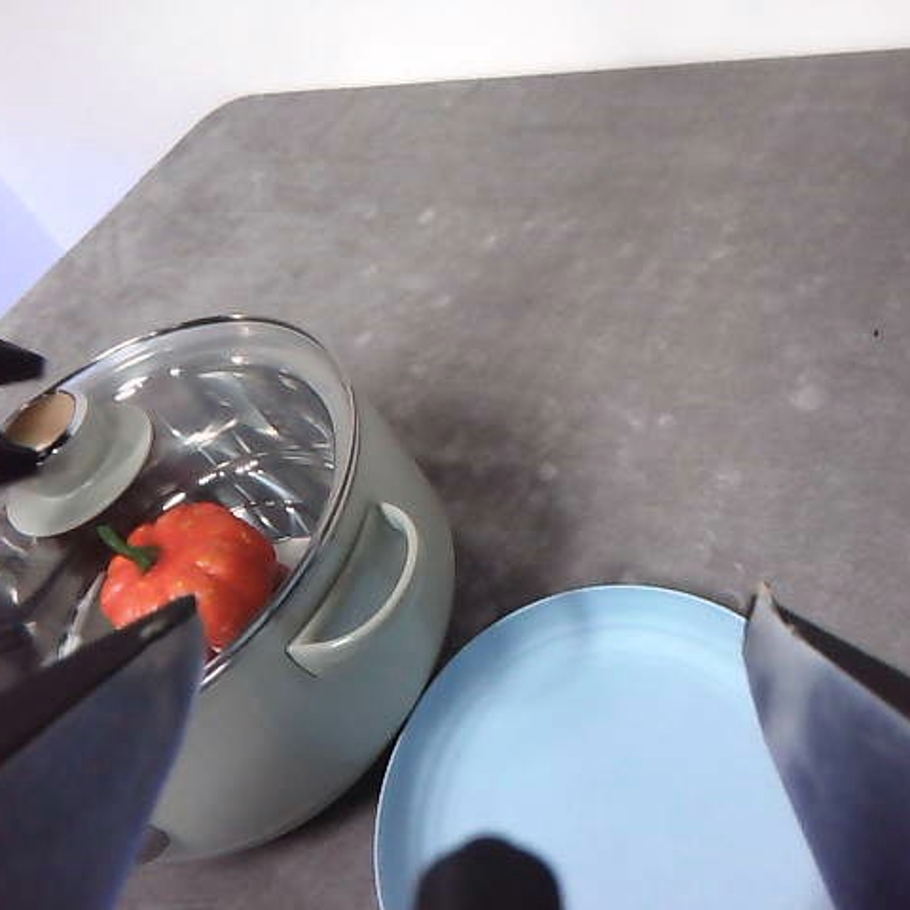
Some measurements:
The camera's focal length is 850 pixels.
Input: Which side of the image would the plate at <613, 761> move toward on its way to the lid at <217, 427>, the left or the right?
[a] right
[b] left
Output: [b] left
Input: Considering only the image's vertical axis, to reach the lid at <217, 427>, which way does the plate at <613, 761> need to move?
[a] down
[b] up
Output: [b] up
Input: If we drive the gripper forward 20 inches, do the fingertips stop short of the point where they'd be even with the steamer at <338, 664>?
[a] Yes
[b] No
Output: [b] No
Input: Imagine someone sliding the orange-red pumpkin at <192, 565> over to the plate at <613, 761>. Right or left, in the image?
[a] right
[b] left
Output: [a] right
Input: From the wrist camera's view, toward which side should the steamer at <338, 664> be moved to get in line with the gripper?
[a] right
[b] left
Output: [a] right
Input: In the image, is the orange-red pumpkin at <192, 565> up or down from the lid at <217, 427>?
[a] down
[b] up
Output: [a] down
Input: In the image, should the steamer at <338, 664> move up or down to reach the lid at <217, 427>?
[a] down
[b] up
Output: [b] up
